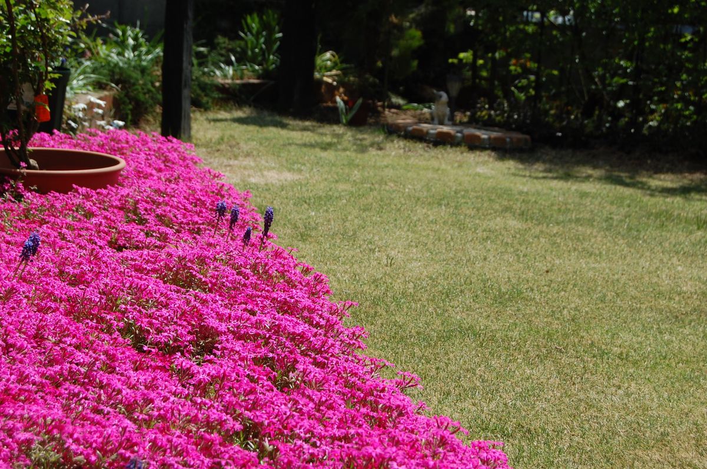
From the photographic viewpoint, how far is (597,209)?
742 cm

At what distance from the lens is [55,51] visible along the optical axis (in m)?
5.57

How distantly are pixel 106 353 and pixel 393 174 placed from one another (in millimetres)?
6069

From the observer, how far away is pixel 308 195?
712 centimetres

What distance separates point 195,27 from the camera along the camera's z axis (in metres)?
15.3

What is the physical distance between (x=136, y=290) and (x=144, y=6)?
12.4 m

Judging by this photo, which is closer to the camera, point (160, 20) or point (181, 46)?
point (181, 46)

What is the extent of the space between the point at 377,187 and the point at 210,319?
15.8ft

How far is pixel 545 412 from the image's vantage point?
3.30 m

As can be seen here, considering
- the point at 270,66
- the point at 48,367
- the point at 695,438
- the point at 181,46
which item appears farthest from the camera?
the point at 270,66

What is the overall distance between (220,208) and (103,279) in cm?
111

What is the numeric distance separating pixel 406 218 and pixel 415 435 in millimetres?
4264

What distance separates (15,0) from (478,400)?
4412 millimetres

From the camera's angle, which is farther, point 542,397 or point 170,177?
point 170,177

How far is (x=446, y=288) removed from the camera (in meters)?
4.81

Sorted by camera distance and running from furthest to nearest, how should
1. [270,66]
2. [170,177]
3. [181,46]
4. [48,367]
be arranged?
1. [270,66]
2. [181,46]
3. [170,177]
4. [48,367]

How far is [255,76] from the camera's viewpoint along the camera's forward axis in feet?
47.8

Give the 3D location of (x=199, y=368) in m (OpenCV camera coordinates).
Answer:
(-0.52, 0.45, 2.66)

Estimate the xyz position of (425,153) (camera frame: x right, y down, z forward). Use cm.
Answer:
(94, -105, 1020)

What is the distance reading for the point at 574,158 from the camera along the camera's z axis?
10422 mm

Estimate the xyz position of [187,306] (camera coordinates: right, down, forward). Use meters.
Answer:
(-0.68, 0.30, 3.24)

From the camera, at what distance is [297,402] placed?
254 cm

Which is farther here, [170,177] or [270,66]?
[270,66]
